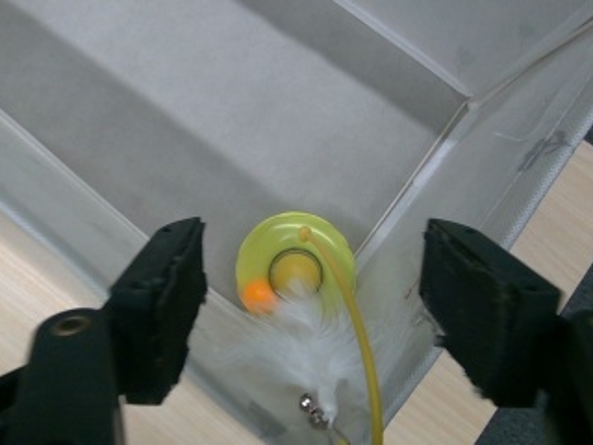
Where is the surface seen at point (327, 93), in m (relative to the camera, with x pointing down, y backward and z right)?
(-0.112, -0.352, 0.026)

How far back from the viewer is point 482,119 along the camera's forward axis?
0.315 meters

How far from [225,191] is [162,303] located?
27.4cm

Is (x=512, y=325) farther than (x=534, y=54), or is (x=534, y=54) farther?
(x=534, y=54)

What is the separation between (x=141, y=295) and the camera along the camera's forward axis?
6.9cm

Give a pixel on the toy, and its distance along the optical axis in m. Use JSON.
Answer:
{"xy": [295, 269], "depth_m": 0.276}

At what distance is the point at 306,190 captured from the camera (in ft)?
1.127

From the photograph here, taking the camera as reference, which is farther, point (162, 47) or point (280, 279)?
point (162, 47)

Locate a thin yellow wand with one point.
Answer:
[365,347]

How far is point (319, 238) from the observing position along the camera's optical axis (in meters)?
0.282

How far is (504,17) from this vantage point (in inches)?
10.77

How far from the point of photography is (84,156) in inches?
13.29

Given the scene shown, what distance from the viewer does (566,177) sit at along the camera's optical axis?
1.181 ft

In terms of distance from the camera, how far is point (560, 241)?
352 mm

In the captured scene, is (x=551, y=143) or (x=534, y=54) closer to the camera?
(x=551, y=143)

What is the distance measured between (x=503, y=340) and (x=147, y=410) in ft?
1.066

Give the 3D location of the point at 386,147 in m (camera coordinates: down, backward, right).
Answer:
(-0.064, -0.349, 0.077)

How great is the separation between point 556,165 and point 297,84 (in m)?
0.242

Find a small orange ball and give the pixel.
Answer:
[258, 295]

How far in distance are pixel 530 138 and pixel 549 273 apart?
0.204 metres
